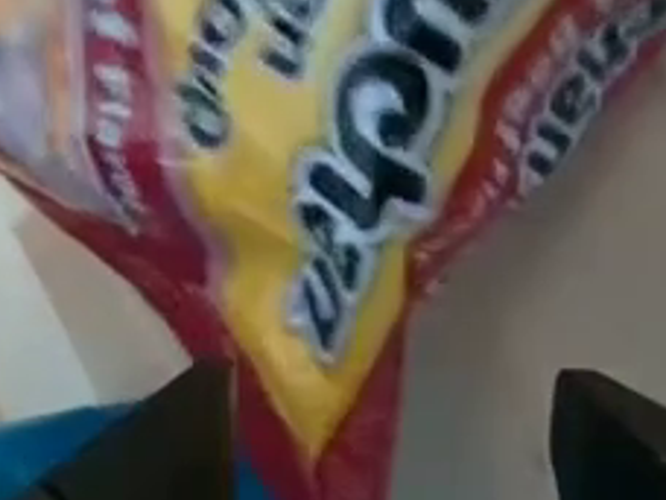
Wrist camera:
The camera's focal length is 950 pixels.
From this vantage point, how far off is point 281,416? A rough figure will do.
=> 124 mm.
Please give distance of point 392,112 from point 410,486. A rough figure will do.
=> 86 mm.
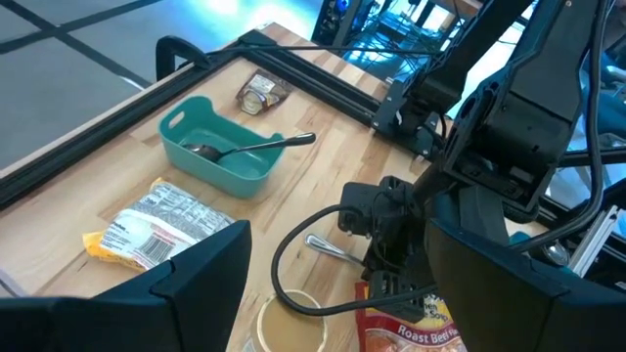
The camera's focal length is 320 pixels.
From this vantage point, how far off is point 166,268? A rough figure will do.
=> 69 mm.
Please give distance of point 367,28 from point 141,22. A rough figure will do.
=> 1585 mm.
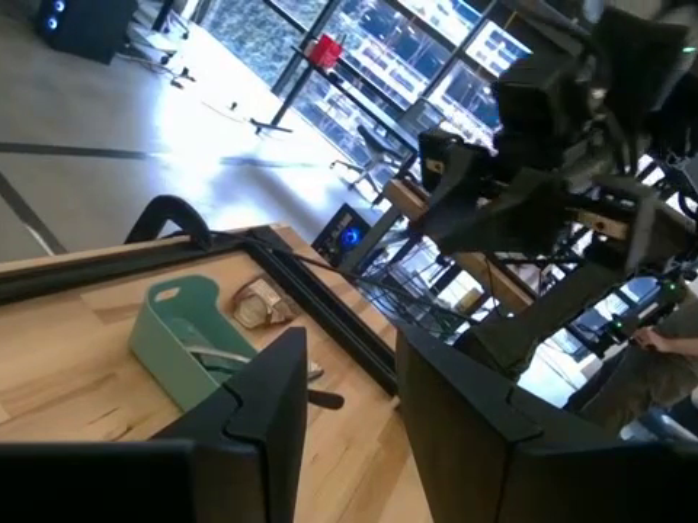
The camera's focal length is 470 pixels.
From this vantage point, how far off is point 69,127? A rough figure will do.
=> 2333 mm.
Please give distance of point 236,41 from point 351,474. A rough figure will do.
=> 4967 mm.
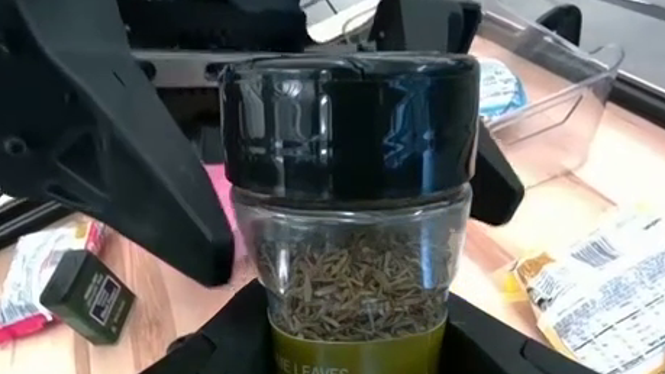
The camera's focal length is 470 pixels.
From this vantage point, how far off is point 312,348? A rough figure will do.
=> 68 mm.
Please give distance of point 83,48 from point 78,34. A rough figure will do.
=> 4 mm.
